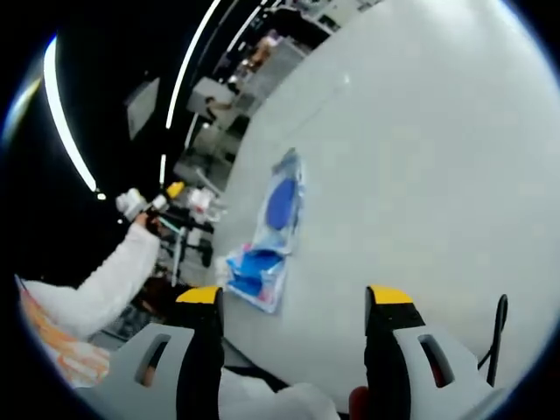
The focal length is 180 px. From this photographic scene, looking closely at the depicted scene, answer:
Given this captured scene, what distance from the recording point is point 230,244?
1.819ft

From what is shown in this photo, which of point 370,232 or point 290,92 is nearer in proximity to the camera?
point 370,232

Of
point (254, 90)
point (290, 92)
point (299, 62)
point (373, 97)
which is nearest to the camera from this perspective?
point (373, 97)

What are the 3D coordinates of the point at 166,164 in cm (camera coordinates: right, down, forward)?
(-318.6, -106.1, 399.9)

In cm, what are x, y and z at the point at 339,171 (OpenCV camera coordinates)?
(7.7, -5.3, 27.2)

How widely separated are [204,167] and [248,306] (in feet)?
14.784

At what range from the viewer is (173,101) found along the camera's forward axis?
326.0cm

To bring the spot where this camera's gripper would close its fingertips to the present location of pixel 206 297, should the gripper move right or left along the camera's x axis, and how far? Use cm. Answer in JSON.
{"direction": "left", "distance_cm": 5.7}

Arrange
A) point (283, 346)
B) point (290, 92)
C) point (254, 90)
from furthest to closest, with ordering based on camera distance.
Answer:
1. point (254, 90)
2. point (290, 92)
3. point (283, 346)

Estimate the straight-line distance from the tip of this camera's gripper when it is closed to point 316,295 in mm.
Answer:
114

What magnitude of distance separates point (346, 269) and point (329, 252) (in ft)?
0.121

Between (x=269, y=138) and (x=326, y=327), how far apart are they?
582mm

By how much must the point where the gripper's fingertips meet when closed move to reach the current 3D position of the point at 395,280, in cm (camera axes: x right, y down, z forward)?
(9.1, 1.7, 1.9)

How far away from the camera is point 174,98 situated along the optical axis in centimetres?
320.5

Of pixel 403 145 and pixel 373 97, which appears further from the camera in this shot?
pixel 373 97

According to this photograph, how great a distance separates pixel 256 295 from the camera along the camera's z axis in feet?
0.927

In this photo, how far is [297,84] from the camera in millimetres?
625

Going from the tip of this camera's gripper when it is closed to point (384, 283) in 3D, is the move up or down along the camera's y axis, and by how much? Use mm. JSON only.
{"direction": "down", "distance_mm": 23}

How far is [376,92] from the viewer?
25.4 cm

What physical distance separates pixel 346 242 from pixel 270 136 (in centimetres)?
51.2

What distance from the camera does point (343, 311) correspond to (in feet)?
0.587

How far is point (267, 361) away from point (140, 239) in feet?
1.342

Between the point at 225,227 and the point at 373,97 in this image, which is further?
the point at 225,227

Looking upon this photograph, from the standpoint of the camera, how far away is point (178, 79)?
2.871m

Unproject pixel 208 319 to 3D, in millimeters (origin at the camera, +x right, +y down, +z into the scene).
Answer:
(-37, 53, 68)

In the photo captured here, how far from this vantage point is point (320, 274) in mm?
229

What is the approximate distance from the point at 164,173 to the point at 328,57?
4.937 m
